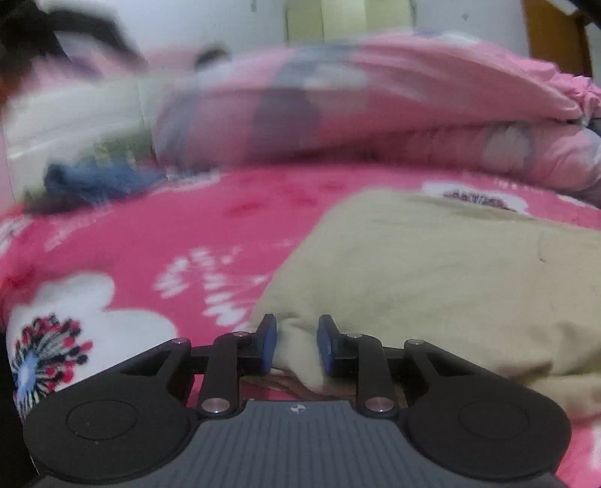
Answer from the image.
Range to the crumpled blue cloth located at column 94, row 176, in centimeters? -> Looks like 46.7 centimeters.
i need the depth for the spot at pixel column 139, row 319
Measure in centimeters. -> About 17.0 centimeters from the camera.
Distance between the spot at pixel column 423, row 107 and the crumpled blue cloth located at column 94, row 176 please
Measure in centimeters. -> approx 69.3 centimeters
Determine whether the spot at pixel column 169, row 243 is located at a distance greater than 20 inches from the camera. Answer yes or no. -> No
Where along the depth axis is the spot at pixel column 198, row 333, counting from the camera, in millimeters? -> That's 160 millimeters.
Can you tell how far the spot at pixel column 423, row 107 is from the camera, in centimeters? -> That's 45.3 centimeters.
